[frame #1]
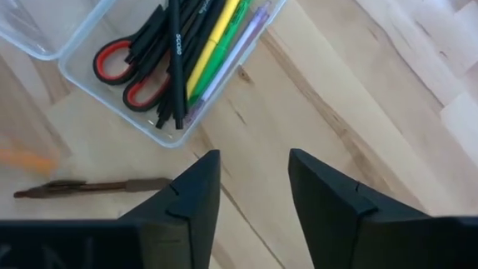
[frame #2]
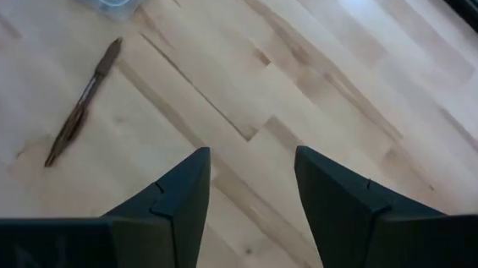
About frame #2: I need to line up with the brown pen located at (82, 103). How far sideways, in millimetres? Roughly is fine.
158 left
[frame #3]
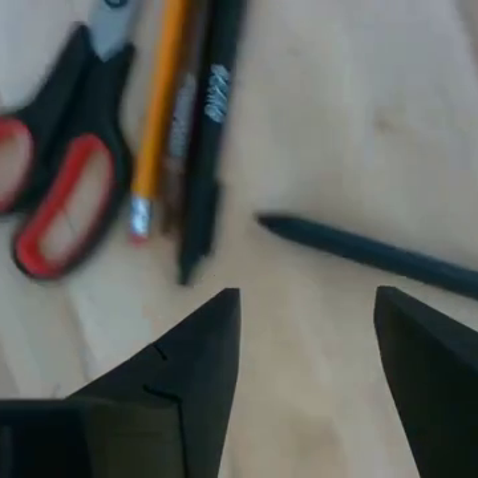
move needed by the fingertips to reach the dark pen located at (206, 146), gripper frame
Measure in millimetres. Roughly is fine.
36 left, 31 up, 66 forward
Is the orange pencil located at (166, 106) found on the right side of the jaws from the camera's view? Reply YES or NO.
NO.
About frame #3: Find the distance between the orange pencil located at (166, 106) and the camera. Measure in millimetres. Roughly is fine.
164
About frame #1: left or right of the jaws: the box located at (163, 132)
left
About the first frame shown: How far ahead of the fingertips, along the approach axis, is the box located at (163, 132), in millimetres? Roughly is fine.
141
